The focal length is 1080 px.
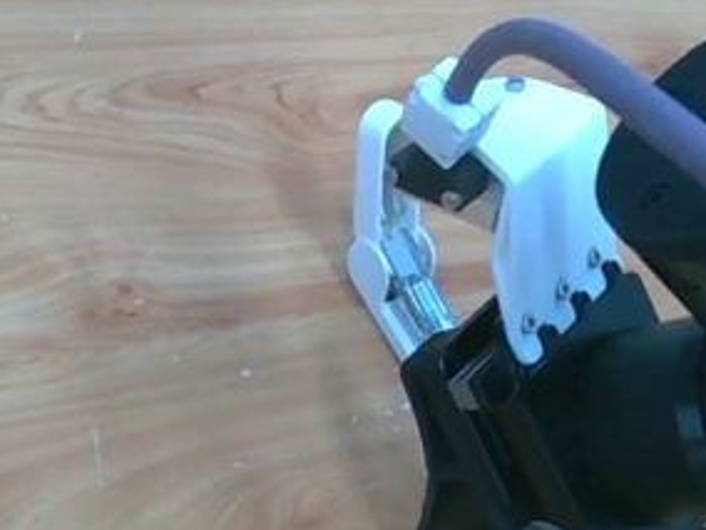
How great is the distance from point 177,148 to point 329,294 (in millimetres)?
92

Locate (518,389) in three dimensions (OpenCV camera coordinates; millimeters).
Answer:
(43, 33, 292)

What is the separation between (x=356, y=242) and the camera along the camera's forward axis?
0.457 meters

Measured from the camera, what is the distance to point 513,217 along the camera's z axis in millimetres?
289

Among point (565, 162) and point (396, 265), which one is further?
point (396, 265)

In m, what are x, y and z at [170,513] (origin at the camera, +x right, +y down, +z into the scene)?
(-0.067, 0.091, 0.383)

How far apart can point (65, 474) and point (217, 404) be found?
0.067 meters

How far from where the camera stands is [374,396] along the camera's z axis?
1.444ft

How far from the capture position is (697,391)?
281mm

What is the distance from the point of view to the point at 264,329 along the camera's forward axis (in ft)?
1.439

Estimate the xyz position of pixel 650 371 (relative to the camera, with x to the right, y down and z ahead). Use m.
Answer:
(0.076, 0.029, 0.292)

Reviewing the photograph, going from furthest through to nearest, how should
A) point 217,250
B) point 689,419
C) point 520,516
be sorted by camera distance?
point 217,250 > point 520,516 > point 689,419

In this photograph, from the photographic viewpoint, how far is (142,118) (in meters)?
0.471

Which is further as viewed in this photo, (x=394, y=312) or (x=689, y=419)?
(x=394, y=312)

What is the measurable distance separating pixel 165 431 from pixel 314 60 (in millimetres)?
208

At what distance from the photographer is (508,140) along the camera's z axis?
11.32 inches

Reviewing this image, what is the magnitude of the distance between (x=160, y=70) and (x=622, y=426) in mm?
283

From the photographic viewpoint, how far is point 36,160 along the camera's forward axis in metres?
0.440

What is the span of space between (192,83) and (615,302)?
0.239 meters

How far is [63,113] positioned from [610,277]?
0.807ft

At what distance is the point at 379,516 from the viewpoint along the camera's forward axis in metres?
0.413

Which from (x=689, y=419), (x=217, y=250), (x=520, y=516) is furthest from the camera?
(x=217, y=250)

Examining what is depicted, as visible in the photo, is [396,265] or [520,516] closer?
[520,516]
